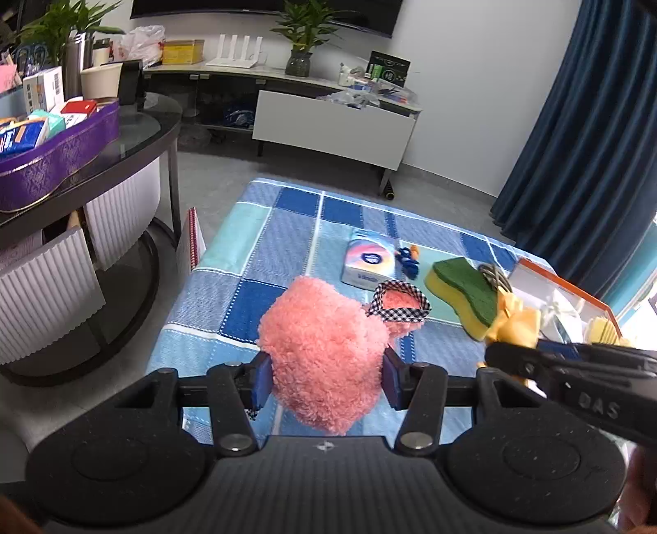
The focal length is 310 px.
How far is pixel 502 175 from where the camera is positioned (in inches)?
63.32

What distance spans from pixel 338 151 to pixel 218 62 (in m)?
0.794

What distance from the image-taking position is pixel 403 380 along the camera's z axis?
0.103 metres

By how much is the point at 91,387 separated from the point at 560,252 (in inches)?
66.01

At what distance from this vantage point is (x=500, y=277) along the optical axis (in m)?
0.324

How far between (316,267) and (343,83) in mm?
1133

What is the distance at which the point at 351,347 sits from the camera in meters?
0.127

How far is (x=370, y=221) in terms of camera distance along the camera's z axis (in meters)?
0.434

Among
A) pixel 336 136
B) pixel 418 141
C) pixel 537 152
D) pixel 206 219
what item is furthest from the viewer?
pixel 418 141

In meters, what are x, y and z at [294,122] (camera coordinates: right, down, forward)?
(-0.134, -0.614, 1.076)

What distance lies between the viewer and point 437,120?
1451 mm

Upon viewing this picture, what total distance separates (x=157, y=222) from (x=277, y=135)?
579 mm

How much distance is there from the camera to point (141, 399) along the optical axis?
7.7 cm

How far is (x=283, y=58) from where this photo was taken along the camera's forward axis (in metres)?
1.225

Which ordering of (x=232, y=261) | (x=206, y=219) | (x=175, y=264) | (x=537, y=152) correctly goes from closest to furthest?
1. (x=232, y=261)
2. (x=175, y=264)
3. (x=206, y=219)
4. (x=537, y=152)

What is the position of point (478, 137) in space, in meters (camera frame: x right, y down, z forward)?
(0.860, -0.821, 1.475)

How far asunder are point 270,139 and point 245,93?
290 mm

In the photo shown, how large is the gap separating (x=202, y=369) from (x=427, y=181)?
5.863 ft

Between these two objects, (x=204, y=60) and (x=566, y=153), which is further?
(x=204, y=60)

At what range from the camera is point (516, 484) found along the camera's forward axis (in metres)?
0.041

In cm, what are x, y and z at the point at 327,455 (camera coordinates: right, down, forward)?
(0.0, 3.6, 5.6)

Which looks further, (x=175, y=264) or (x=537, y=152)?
(x=537, y=152)

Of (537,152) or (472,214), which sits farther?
(472,214)
